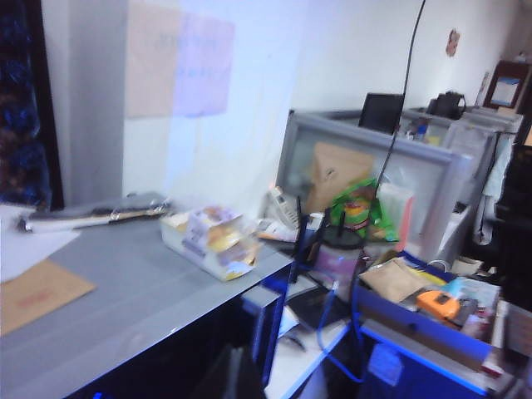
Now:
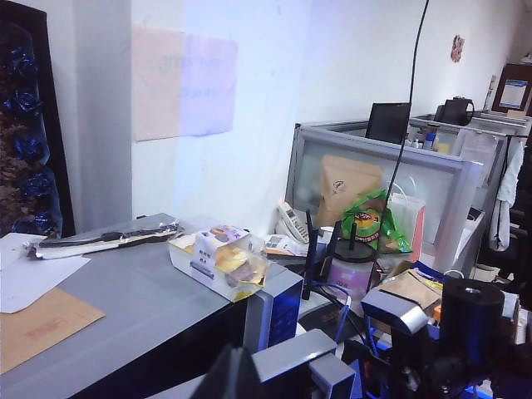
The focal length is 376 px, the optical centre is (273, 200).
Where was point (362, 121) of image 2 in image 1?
[356, 111]
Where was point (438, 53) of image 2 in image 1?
[434, 47]
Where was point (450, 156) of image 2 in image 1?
[440, 149]
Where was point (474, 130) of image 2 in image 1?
[464, 124]
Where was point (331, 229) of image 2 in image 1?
[320, 215]
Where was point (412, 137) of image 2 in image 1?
[404, 129]
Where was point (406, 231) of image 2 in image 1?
[393, 221]
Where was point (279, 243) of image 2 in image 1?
[268, 228]
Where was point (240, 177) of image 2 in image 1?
[232, 160]
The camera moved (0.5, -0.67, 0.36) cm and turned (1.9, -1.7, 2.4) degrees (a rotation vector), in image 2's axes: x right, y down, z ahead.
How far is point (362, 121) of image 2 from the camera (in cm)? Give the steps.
Same point in image 1: (356, 111)
Lens distortion: small
With the camera's turn undone = (356, 111) rotated by (-1.9, 1.7, -2.4) degrees = (364, 120)
Parallax in x = 364 - 362 = 2 px, too small to triangulate
Estimated depth ~ 174.6 cm
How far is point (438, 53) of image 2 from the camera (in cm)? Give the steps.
Same point in image 1: (434, 47)
Lens distortion: small
With the camera's turn undone = (434, 47) rotated by (-1.9, 1.7, -2.4) degrees = (439, 53)
Parallax in x = 439 - 438 = 1 px, too small to triangulate
Estimated depth ~ 261.4 cm
